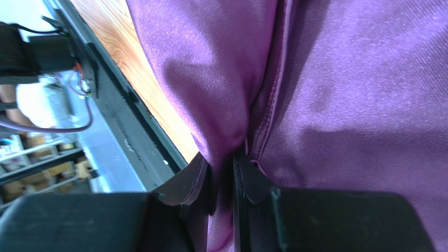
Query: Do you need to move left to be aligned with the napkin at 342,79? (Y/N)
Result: N
